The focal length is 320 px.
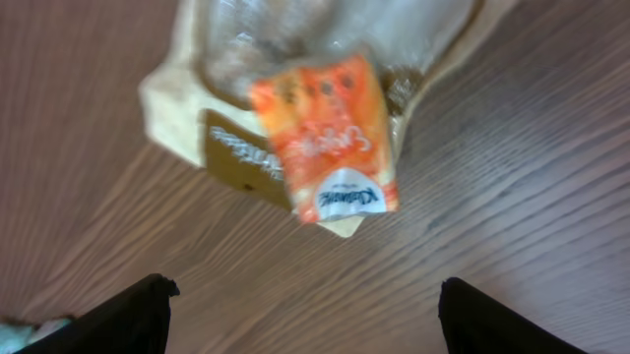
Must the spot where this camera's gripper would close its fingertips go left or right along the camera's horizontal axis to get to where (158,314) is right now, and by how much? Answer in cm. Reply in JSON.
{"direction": "left", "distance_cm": 4.2}

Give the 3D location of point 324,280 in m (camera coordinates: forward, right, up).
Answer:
(0.252, 0.010, -0.083)

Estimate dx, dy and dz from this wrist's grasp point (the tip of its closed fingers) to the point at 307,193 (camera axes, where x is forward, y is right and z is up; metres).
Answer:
(0.059, -0.002, 0.026)

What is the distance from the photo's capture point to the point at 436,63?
0.136 m

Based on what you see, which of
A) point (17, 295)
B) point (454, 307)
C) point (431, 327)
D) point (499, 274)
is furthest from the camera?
point (17, 295)

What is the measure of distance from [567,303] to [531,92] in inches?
6.04

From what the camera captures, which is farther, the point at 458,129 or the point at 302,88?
the point at 458,129

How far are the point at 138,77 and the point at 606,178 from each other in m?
0.274

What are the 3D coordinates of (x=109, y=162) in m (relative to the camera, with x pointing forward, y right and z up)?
(0.238, -0.152, 0.010)

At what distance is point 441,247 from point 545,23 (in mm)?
138

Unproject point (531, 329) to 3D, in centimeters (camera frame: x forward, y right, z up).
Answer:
(6.3, 4.4, -3.1)

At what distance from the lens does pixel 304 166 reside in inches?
5.76

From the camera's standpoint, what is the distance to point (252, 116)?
15.9 centimetres

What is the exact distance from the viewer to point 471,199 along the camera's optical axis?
0.191m

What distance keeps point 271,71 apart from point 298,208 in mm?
67

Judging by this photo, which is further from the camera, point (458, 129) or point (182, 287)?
point (182, 287)

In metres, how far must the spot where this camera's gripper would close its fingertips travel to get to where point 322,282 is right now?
0.166

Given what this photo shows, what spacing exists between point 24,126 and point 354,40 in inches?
10.07

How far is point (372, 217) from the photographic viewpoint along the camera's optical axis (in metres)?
0.213

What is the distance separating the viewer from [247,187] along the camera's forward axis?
0.211 meters

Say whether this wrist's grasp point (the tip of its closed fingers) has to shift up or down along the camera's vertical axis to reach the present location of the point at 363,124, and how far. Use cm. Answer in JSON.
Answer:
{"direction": "up", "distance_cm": 5.6}

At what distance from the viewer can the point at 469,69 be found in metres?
0.157

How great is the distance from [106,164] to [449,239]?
25.2cm

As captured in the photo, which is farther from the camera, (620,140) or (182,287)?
(182,287)

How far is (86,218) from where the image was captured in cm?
27.6

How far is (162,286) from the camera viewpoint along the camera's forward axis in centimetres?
8.9

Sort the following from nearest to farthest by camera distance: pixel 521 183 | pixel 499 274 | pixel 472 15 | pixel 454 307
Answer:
pixel 454 307 → pixel 472 15 → pixel 521 183 → pixel 499 274
